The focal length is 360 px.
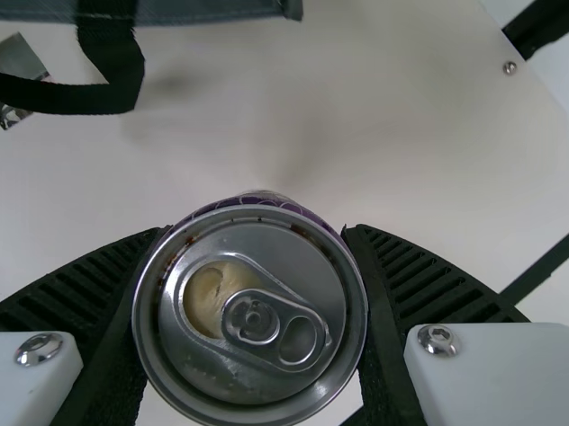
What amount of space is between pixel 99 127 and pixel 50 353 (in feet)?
0.966

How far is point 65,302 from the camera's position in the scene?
0.081m

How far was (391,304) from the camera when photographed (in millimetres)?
81

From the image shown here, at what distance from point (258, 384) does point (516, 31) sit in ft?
1.310

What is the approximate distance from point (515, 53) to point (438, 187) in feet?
0.515

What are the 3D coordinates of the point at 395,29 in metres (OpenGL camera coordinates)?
(0.106, 0.176, -0.335)

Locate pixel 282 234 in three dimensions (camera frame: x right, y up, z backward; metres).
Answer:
(-0.001, -0.005, -0.087)

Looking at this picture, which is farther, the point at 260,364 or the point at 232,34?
the point at 232,34

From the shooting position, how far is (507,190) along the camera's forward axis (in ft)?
1.089

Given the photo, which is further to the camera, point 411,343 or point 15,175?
point 15,175

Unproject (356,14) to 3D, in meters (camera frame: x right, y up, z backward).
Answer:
(0.068, 0.189, -0.333)

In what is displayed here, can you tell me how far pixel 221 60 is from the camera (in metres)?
0.322

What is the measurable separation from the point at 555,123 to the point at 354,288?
14.51 inches

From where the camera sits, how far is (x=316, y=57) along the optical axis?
1.076 ft

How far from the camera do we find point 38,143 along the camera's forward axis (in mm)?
306

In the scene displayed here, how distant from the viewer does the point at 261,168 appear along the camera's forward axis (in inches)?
12.51

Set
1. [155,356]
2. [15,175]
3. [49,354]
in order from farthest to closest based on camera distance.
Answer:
[15,175] → [155,356] → [49,354]

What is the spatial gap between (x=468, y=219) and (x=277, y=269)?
0.297m

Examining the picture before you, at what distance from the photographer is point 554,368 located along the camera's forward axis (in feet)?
0.187

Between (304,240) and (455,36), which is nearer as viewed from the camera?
(304,240)

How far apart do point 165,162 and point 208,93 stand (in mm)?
73

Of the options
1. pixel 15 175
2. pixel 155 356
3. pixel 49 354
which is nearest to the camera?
pixel 49 354

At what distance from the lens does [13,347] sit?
0.206 feet
